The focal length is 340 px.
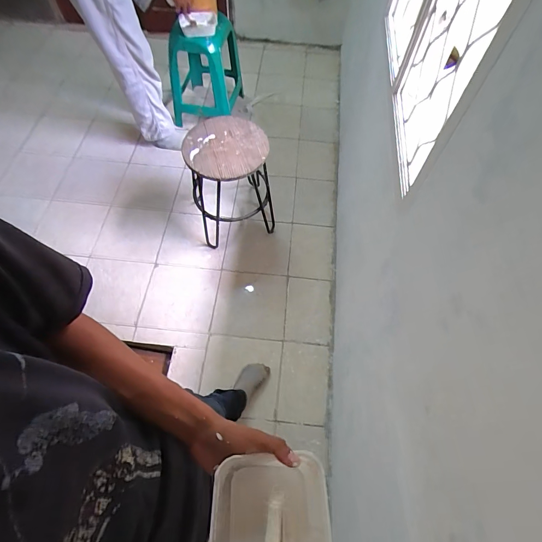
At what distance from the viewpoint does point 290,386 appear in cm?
131.4

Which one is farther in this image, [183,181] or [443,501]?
[183,181]

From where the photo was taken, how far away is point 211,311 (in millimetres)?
1450

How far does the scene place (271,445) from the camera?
38.1cm

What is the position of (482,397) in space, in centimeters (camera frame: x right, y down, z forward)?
(33.7, 20.2, 55.0)

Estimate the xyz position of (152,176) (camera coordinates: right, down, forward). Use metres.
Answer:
(-0.603, -0.481, 1.759)

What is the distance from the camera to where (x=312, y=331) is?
1407 mm

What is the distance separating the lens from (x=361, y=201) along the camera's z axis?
4.922ft

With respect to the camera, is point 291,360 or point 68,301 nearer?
point 68,301

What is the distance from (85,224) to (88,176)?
257 millimetres

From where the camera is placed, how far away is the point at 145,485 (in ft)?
1.220

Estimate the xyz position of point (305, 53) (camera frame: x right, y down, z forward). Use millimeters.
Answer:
(238, -1491, 2369)

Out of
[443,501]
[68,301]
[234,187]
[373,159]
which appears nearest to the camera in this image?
[68,301]

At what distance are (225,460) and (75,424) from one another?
0.537 feet

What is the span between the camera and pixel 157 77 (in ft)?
5.309

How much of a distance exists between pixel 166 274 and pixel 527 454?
1351 mm

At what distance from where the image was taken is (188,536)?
42.8cm

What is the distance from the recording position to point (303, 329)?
1.416 m

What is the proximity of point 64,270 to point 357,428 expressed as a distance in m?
0.872

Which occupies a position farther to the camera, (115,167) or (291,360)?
(115,167)

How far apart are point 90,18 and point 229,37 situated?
696mm

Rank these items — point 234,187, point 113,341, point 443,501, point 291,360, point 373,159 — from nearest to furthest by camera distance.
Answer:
point 113,341
point 443,501
point 291,360
point 373,159
point 234,187

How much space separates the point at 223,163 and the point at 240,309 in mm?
594
